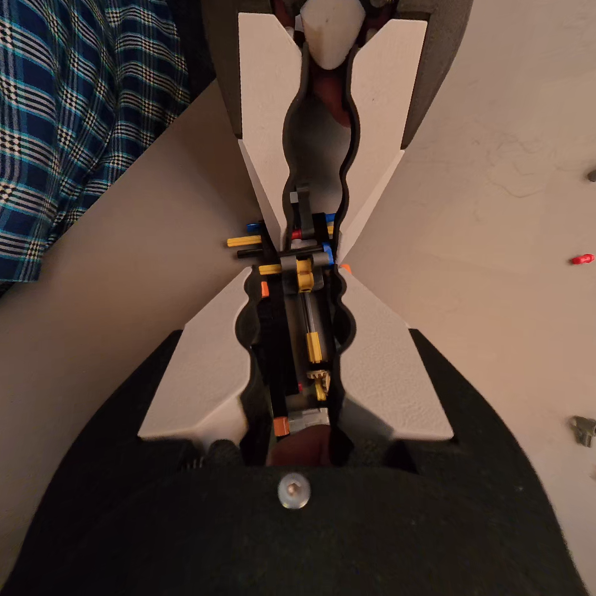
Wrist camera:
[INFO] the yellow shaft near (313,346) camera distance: 6.0 inches.
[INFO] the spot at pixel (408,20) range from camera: 3.9 inches.
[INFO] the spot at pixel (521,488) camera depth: 2.1 inches.
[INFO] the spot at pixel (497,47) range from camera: 8.1 inches.
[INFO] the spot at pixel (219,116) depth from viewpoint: 7.4 inches.
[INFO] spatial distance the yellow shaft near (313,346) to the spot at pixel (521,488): 4.1 inches.
